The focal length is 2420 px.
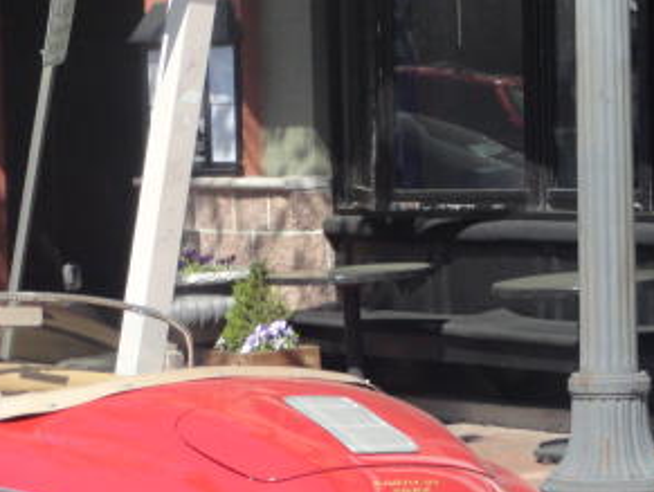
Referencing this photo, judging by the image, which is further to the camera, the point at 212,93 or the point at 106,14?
the point at 106,14

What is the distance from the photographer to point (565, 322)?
44.8 ft

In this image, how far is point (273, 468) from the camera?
689cm

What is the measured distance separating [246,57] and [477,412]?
2.97 meters

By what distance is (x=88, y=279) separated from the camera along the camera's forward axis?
19062 millimetres

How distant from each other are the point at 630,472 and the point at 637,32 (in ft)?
16.3

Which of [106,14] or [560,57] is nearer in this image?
[560,57]

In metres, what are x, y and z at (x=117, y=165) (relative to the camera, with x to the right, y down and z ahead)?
(-1.65, -0.64, 19.17)

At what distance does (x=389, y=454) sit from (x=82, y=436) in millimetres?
913

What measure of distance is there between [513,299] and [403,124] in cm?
209

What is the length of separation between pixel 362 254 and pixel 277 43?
157cm

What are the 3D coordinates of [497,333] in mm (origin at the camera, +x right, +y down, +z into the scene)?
(959, 493, 13676)

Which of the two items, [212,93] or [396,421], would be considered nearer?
[396,421]

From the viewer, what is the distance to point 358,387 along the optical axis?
26.2 ft

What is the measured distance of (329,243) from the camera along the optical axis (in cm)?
1515

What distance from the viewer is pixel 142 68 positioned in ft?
63.3

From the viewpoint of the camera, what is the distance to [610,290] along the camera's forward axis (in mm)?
8650

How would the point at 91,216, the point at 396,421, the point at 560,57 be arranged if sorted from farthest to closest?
the point at 91,216 > the point at 560,57 > the point at 396,421

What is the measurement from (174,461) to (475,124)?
7641mm

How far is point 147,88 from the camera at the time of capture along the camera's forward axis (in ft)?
61.0

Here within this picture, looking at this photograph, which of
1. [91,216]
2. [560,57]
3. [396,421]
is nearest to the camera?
[396,421]

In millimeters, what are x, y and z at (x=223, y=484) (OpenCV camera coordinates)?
(-291, 672, 6821)

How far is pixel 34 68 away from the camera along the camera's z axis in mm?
18464
